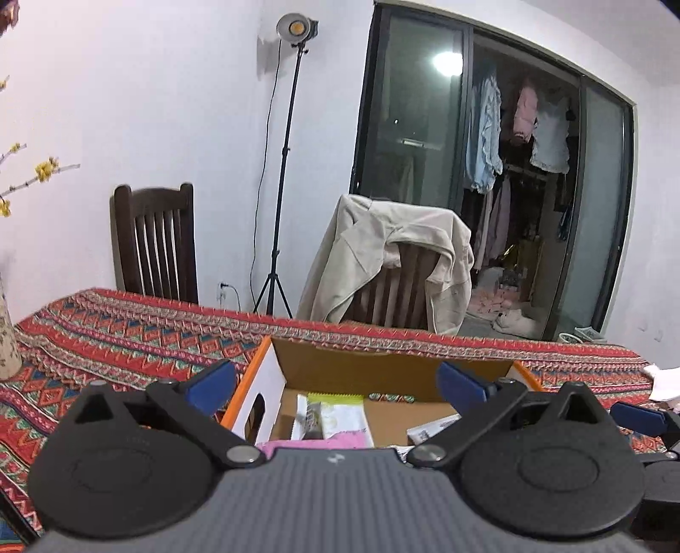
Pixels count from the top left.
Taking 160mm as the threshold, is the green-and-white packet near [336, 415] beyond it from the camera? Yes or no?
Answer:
yes
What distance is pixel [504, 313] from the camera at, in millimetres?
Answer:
2722mm
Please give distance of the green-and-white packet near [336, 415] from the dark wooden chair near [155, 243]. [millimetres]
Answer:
795mm
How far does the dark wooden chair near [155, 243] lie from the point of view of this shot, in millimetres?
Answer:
818mm
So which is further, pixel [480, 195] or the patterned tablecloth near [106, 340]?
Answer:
pixel [480, 195]
